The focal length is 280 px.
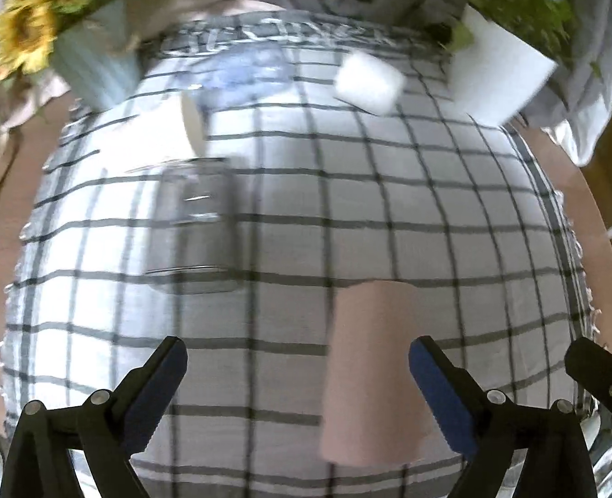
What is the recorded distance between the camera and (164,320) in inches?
7.84

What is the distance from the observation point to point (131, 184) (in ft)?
0.809

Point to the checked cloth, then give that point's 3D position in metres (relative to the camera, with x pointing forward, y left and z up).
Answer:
(438, 233), at (0.243, -0.124, 0.015)

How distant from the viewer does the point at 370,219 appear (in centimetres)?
24.4

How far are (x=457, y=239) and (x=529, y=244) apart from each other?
4.34 inches

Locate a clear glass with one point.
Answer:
(194,233)

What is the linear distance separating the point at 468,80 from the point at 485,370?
359 millimetres

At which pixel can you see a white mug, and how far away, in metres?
(370,81), 0.257 metres

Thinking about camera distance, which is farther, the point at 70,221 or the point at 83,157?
the point at 83,157

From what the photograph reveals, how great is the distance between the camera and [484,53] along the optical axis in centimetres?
23.1

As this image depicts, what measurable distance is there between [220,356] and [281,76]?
1.017 feet

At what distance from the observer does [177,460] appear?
15.5 cm

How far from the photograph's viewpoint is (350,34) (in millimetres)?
356

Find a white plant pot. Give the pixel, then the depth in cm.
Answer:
[500, 71], 23.6 cm

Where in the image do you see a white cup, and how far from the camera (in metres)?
(185, 126), 0.214 metres

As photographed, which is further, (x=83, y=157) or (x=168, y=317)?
(x=83, y=157)

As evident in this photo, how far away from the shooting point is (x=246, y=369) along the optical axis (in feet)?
0.622

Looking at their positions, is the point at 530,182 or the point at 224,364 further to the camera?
the point at 530,182

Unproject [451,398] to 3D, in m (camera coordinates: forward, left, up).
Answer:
(0.070, -0.046, -0.046)

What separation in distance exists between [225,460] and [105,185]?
0.294 metres

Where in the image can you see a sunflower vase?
(91, 65)

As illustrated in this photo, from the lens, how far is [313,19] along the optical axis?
0.341 metres

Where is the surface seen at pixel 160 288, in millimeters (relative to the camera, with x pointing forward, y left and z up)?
(209, 120, -32)
